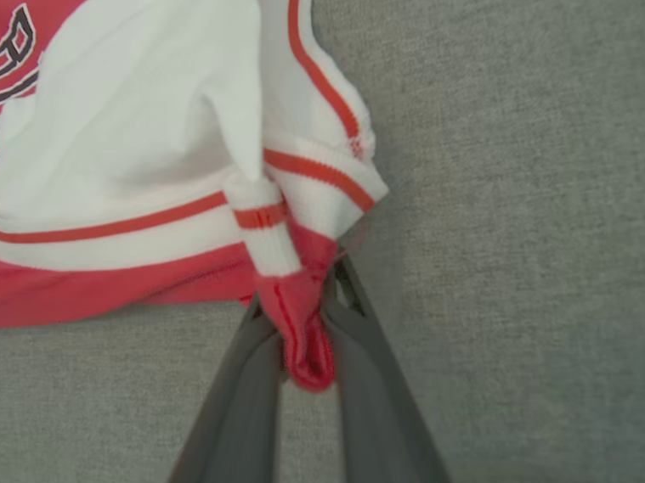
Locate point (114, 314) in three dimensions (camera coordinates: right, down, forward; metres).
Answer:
(-0.074, 0.026, 0.145)

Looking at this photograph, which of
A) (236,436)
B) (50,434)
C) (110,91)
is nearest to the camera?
(236,436)

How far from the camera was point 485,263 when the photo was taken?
0.108 metres

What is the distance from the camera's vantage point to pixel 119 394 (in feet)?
0.471

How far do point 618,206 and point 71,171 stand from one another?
0.151 metres

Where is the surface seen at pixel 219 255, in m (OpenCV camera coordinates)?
(-0.028, 0.004, 0.115)

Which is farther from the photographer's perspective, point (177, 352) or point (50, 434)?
point (50, 434)

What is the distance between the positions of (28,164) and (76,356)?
7.3 cm

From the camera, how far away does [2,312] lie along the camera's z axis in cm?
15.7

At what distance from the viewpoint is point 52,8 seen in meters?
0.166

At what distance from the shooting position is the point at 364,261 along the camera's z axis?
0.118 m

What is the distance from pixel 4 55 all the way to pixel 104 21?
0.078 m

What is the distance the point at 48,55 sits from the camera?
149mm

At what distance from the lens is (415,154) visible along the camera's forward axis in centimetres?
11.6

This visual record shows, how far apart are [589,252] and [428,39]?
0.229 feet

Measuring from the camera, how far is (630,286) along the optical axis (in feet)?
0.319

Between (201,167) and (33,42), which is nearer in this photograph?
(201,167)

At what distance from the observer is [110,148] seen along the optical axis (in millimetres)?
116

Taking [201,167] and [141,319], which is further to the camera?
[141,319]

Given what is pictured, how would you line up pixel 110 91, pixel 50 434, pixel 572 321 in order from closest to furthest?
1. pixel 572 321
2. pixel 110 91
3. pixel 50 434

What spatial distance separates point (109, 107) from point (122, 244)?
43mm

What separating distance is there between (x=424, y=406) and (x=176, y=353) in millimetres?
78

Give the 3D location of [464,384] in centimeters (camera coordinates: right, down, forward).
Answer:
(3.4, 3.5, 10.7)
